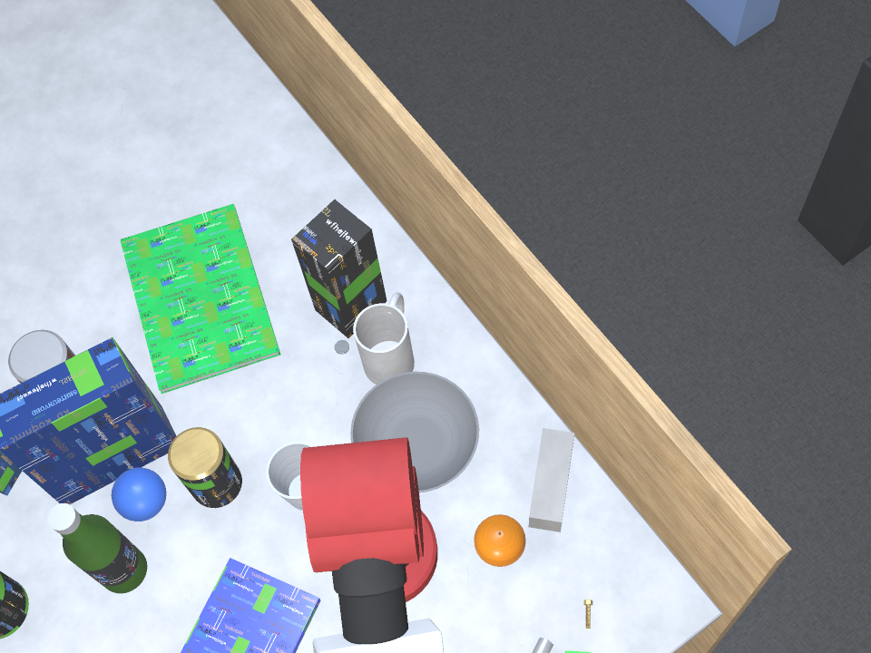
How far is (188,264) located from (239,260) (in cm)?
7.0

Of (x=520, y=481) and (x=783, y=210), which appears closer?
(x=520, y=481)

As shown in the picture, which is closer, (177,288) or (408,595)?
(408,595)

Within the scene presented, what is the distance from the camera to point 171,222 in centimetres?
174.1

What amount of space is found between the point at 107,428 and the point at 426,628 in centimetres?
45.2

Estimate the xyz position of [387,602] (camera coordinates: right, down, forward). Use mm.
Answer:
(-49, 284, 1274)

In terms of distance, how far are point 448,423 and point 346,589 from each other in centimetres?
36.0

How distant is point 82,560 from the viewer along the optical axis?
1.388m

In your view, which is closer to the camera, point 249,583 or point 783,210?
point 249,583

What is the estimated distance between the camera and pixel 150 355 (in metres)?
1.641

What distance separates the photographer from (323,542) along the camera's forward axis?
1.250m

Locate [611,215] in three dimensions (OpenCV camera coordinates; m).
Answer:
(0.357, -0.226, 2.519)

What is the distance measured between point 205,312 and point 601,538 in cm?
60.1

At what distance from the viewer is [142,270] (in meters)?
1.697

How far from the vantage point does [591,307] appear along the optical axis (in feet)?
7.989

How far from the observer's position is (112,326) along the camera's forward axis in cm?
167.7

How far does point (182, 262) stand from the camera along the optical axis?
1.698m
